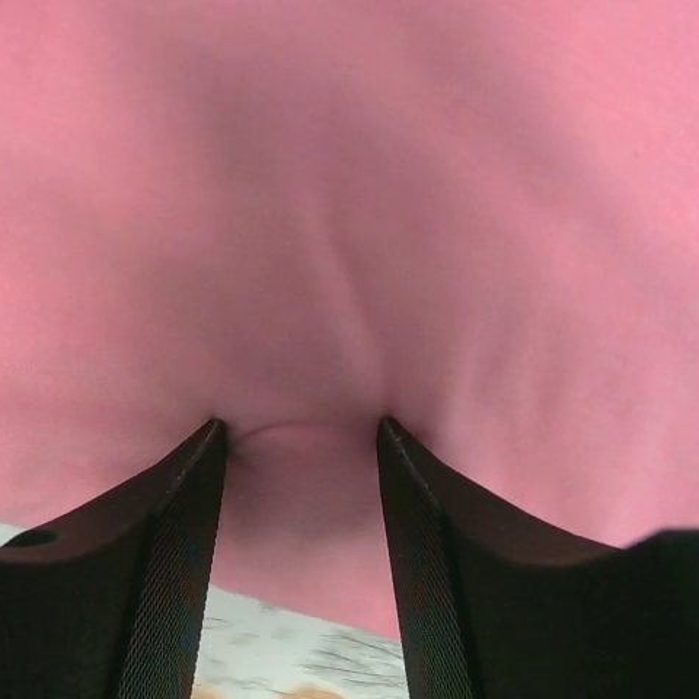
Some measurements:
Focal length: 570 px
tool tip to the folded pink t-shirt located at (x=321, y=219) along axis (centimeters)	2.7
